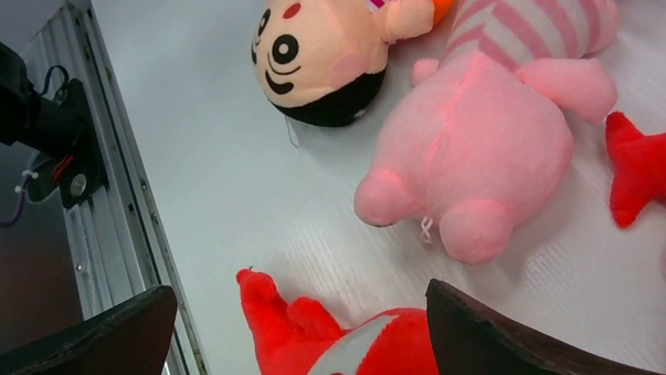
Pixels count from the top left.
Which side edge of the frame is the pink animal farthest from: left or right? left
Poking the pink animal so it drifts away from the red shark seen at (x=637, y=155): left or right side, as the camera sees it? right
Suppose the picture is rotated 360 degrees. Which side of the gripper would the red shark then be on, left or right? right
